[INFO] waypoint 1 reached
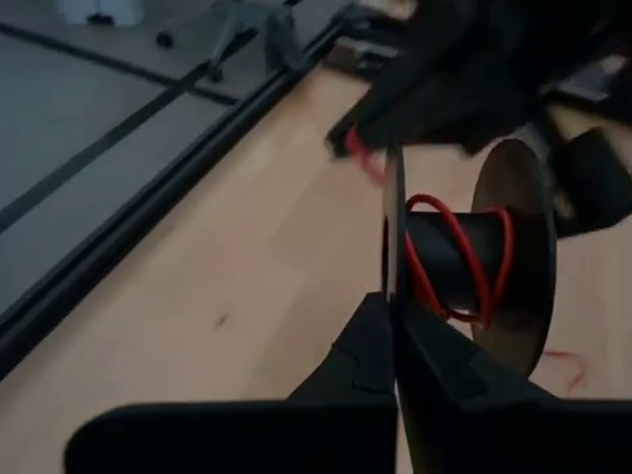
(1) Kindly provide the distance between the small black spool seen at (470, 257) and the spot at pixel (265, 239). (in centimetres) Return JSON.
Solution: {"value_cm": 22.8}
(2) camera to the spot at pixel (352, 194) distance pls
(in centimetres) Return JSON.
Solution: {"value_cm": 37.2}
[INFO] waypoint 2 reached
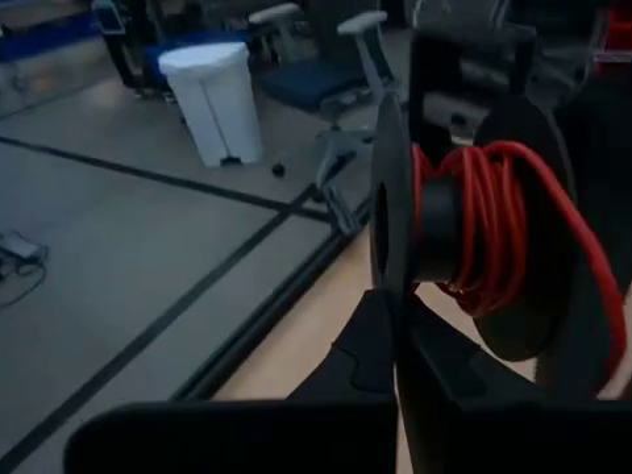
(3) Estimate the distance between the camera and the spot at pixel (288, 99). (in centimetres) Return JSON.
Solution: {"value_cm": 198.7}
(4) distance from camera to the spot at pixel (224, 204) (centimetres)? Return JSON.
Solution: {"value_cm": 224.1}
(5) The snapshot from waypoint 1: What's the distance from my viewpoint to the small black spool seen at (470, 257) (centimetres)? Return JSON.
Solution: {"value_cm": 12.3}
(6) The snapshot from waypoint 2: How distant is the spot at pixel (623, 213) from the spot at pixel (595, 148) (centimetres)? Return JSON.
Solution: {"value_cm": 1.7}
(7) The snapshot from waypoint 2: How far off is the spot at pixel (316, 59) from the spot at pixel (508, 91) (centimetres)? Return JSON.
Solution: {"value_cm": 226.8}
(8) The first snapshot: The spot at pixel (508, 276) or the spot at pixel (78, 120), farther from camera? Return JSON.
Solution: {"value": "spot at pixel (78, 120)"}
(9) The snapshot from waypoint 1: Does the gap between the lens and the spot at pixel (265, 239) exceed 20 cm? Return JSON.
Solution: {"value": true}
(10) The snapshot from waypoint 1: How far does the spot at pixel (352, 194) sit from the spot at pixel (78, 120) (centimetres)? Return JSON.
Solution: {"value_cm": 165.7}
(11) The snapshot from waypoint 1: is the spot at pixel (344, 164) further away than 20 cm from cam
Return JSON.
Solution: {"value": true}
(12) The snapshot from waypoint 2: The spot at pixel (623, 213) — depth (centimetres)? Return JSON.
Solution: {"value_cm": 8.9}
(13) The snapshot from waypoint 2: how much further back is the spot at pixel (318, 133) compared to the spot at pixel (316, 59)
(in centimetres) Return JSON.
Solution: {"value_cm": 48.0}
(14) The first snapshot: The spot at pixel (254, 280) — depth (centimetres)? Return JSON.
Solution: {"value_cm": 31.0}
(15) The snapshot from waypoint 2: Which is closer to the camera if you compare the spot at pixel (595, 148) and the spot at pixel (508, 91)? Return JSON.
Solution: {"value": "spot at pixel (595, 148)"}
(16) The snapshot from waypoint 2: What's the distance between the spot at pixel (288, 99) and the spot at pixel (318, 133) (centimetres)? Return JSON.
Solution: {"value_cm": 74.1}
